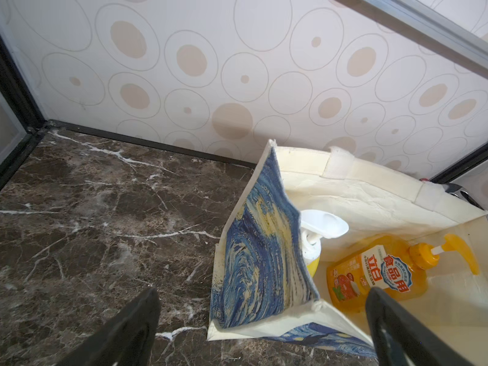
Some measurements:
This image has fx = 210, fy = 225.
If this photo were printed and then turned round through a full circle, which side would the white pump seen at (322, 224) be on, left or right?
right
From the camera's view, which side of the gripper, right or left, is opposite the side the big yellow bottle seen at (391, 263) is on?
left
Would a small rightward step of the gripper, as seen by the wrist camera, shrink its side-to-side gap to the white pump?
yes
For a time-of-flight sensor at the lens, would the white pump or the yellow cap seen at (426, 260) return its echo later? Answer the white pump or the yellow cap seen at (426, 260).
the yellow cap
